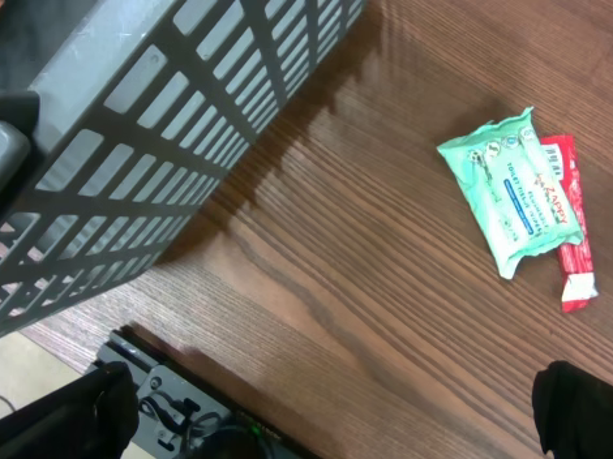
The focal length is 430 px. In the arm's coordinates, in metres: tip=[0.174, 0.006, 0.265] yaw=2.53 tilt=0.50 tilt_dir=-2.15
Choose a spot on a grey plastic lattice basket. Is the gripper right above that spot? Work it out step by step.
Grey plastic lattice basket: pixel (60, 204)
Going straight down, the gripper lands at: (345, 287)
Offset right in the image ≈ -0.106 m
Offset up in the image ≈ 0.047 m
Image right, in the arm's axes = (cos(yaw), sin(yaw)) = (cos(2.53), sin(2.53)) = (-0.819, 0.574)
Image up, in the arm's axes = (-sin(yaw), cos(yaw)) = (-0.574, -0.819)
Move = offset right × image right + offset up × image up = -0.106 × (-0.819, 0.574) + 0.047 × (-0.574, -0.819) = (0.060, -0.099) m
New position = tip + move = (0.174, 0.006) + (0.060, -0.099) = (0.234, -0.093) m
Distance to move = √(0.060² + (-0.099)²) = 0.116 m
Lined up (within 0.02 m)? 0.116 ≥ 0.02, so no
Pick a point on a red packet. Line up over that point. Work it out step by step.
Red packet: pixel (558, 145)
Going straight down, the gripper lands at: (345, 287)
Offset right in the image ≈ 0.185 m
Offset up in the image ≈ 0.126 m
Image right, in the arm's axes = (cos(yaw), sin(yaw)) = (cos(2.53), sin(2.53)) = (-0.819, 0.574)
Image up, in the arm's axes = (-sin(yaw), cos(yaw)) = (-0.574, -0.819)
Move = offset right × image right + offset up × image up = 0.185 × (-0.819, 0.574) + 0.126 × (-0.574, -0.819) = (-0.224, 0.003) m
New position = tip + move = (0.174, 0.006) + (-0.224, 0.003) = (-0.050, 0.009) m
Distance to move = √((-0.224)² + 0.003²) = 0.224 m
Lined up before the move (within 0.02 m)? 0.224 ≥ 0.02, so no
